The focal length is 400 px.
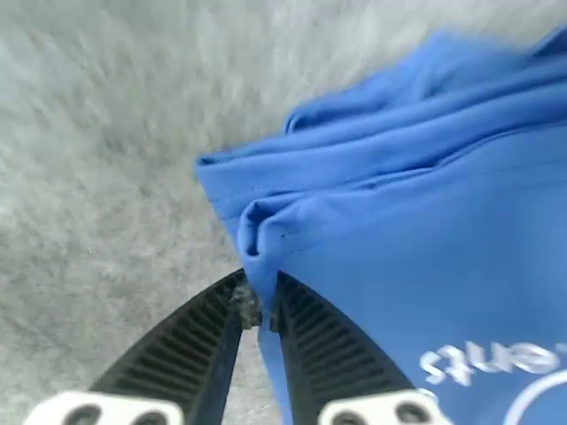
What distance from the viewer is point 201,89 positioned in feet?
0.430

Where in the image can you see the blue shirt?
(399,249)

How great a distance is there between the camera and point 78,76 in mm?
130

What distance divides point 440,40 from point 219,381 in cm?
11.5

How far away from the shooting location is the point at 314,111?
0.128 m

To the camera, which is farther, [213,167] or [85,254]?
[85,254]

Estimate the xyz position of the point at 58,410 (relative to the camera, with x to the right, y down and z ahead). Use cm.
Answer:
(-4.0, 3.4, 6.9)

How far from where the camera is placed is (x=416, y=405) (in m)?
0.075

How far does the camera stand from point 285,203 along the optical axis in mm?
137

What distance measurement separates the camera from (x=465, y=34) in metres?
0.122

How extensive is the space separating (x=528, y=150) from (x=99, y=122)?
14.2cm

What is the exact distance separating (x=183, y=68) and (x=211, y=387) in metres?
0.095

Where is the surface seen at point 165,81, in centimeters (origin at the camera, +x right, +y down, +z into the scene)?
(-4.1, -4.3, 13.0)

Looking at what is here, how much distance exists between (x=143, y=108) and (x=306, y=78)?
0.055 m

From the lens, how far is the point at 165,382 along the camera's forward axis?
0.083 metres

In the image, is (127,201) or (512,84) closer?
(512,84)

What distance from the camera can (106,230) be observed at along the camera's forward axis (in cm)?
15.5
